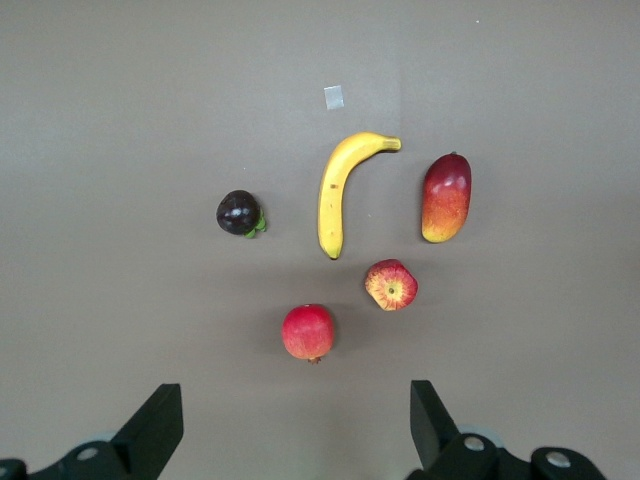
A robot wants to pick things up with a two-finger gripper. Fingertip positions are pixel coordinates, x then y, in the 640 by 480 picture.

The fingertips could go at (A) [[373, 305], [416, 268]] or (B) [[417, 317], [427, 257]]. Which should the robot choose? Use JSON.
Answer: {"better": "A", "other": "slips"}

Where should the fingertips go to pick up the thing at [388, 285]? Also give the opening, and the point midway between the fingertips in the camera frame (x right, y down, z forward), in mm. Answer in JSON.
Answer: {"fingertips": [[361, 294], [418, 270]], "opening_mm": 87, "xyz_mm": [94, 54, 548]}

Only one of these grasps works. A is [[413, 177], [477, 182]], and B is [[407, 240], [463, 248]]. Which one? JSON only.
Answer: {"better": "A", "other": "slips"}

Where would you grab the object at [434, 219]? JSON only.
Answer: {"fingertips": [[414, 196], [473, 197]]}

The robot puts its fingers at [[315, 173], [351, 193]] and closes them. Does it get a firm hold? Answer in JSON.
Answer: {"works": true}

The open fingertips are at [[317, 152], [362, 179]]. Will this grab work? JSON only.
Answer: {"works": true}

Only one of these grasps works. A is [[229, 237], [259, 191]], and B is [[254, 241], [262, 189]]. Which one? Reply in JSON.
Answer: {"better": "A", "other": "slips"}

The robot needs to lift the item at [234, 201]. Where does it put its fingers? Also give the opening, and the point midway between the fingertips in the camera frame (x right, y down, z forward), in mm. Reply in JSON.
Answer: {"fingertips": [[228, 185], [253, 240]], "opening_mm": 85, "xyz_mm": [-116, -44, 552]}

